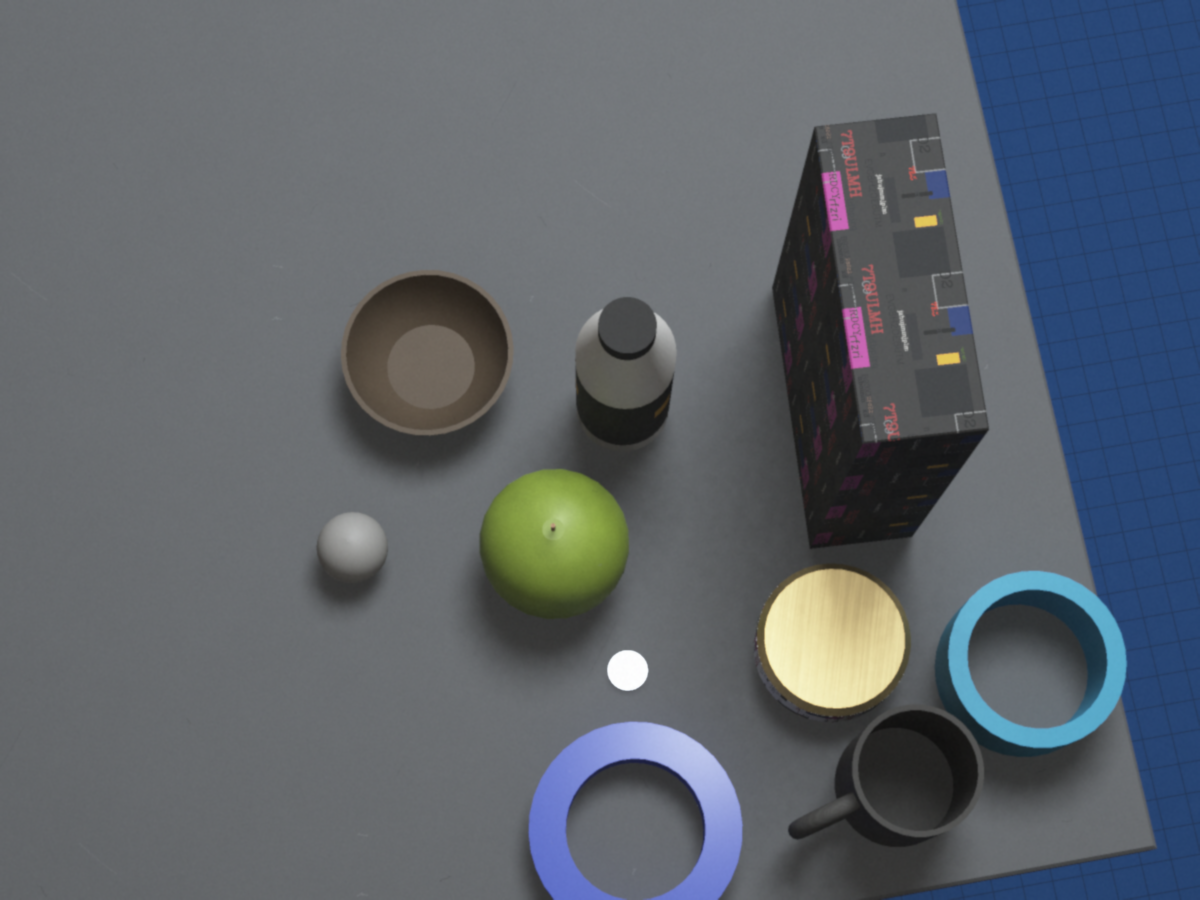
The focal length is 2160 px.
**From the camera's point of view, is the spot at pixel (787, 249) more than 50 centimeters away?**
yes

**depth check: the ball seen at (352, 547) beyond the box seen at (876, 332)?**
yes

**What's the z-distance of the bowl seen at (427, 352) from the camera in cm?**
125.6 centimeters

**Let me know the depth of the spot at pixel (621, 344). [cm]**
109.7 centimeters

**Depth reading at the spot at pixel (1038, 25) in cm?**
233.6 centimeters

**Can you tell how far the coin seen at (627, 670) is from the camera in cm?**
121.4 centimeters

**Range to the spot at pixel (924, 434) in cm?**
99.6 centimeters

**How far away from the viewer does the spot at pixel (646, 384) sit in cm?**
113.3 centimeters

